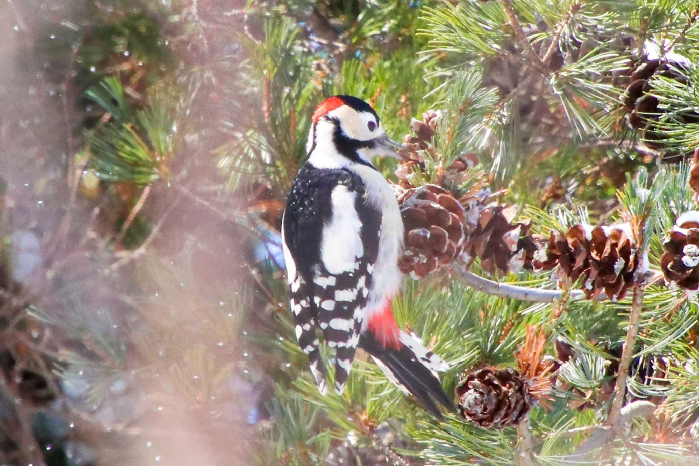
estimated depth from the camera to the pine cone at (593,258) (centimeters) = 58.8
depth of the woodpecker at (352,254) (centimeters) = 72.1
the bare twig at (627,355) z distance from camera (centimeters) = 58.3
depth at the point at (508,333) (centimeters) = 71.2
